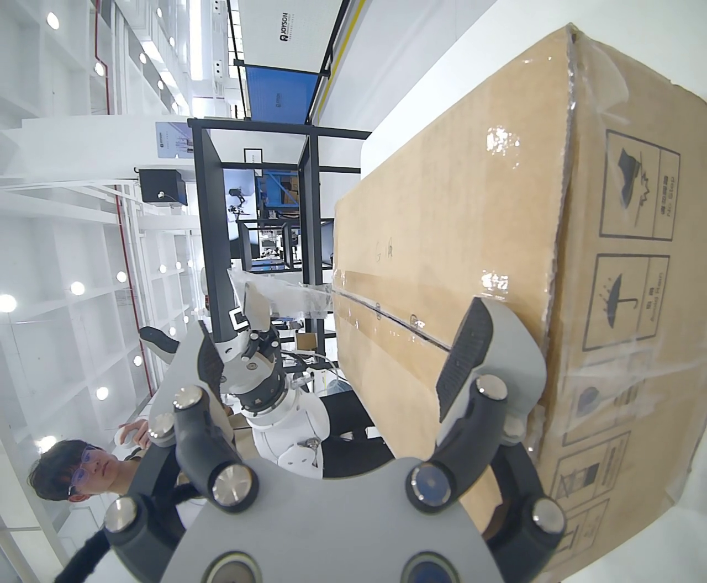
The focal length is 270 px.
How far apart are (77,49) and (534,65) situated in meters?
5.248

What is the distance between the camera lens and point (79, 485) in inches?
28.03

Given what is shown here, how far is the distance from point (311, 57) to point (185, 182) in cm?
208.6

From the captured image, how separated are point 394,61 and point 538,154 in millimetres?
2301

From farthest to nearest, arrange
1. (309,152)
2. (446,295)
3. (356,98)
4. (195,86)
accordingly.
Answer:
(195,86) > (356,98) > (309,152) > (446,295)

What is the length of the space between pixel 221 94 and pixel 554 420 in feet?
19.873

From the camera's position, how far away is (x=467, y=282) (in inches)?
4.61

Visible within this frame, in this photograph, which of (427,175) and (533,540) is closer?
(533,540)

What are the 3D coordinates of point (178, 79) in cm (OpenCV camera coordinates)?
(-284.0, -371.0, 420.5)

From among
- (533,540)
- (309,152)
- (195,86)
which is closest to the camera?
(533,540)

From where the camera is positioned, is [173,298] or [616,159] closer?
[616,159]

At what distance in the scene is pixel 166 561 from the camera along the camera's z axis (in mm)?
54

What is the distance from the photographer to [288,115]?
3473 millimetres

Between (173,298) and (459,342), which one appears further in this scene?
(173,298)

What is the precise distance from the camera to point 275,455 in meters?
0.371

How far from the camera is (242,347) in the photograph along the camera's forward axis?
29.9cm

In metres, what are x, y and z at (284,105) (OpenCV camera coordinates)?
(-0.797, -2.482, 3.317)

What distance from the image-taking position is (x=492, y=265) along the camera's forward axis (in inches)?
4.04

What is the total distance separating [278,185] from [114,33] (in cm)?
314.3

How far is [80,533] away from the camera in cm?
265.7

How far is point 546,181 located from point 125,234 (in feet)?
18.157

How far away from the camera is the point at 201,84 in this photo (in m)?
4.347

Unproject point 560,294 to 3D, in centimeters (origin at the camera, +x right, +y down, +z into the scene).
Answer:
(6.9, -0.1, 8.2)
